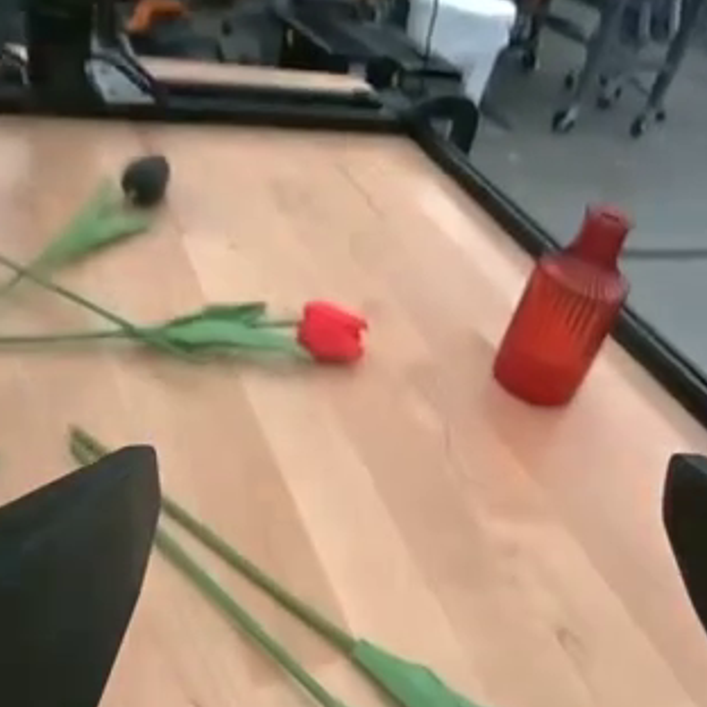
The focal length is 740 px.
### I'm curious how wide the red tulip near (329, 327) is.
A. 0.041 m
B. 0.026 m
A. 0.041 m

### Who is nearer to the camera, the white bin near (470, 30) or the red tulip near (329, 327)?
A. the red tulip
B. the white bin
A. the red tulip

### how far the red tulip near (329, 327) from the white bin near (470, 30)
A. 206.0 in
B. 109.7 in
B. 109.7 in

